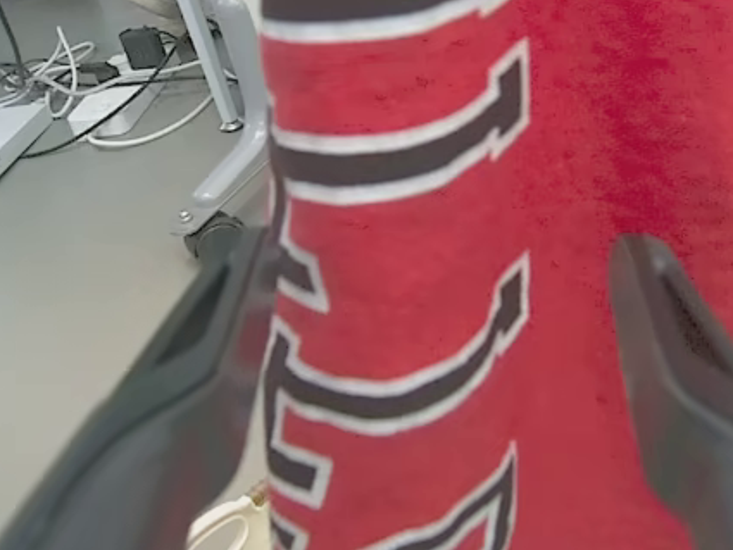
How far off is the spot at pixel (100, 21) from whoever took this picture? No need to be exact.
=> 168 centimetres
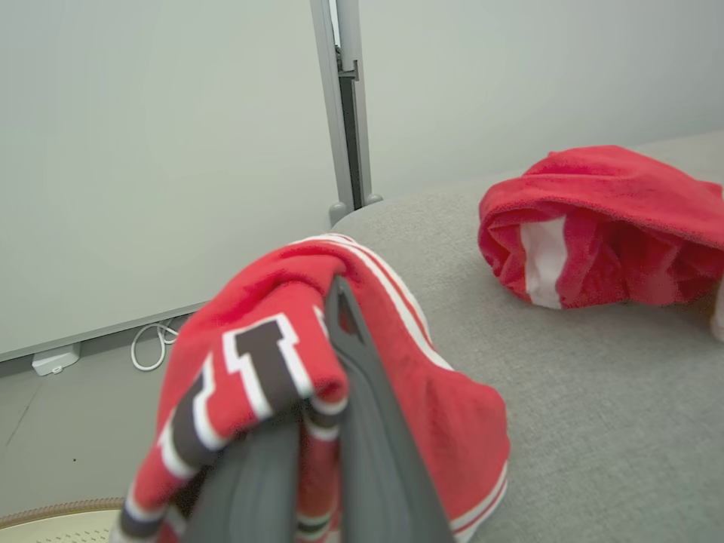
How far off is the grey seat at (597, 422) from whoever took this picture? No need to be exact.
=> 21 centimetres
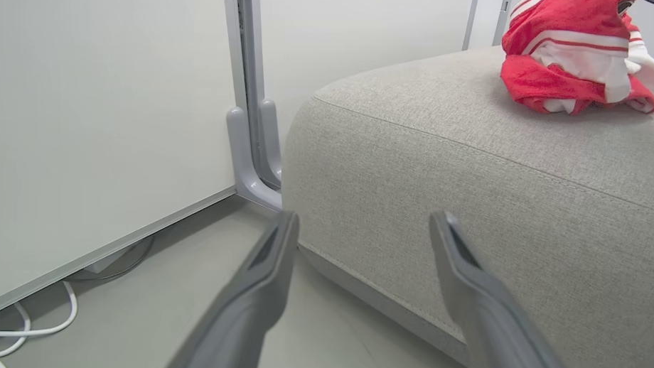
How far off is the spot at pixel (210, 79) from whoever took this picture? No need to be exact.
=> 64 centimetres
